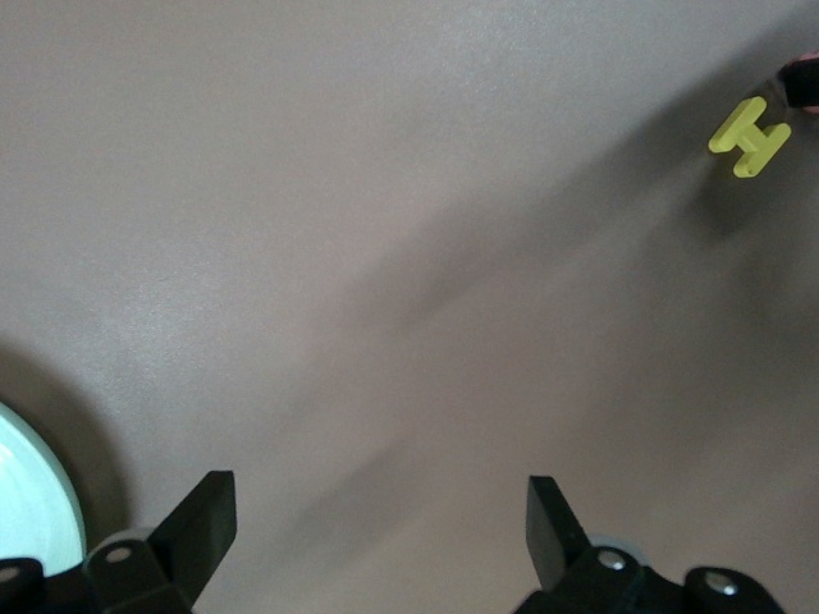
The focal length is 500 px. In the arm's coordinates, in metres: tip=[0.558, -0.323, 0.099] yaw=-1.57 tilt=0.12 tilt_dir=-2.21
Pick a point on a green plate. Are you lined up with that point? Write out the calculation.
Green plate: at (26, 505)
Going straight down, the gripper lands at: (375, 397)
Error right in the picture ≈ -0.178 m
Error up in the picture ≈ -0.047 m
Picture right, in the arm's axes = (cos(yaw), sin(yaw)) = (cos(-1.57), sin(-1.57)) = (0.001, -1.000)
Picture up, in the arm's axes = (-sin(yaw), cos(yaw)) = (1.000, 0.001)
Move = error right * picture right + error up * picture up = -0.178 * (0.001, -1.000) + (-0.047) * (1.000, 0.001) = (-0.047, 0.178) m
New position = tip + move = (0.558, -0.323) + (-0.047, 0.178) = (0.511, -0.145) m
Length of the move = sqrt((-0.047)^2 + 0.178^2) = 0.184 m
Lined up (within 0.02 m)? 0.184 >= 0.02, so no
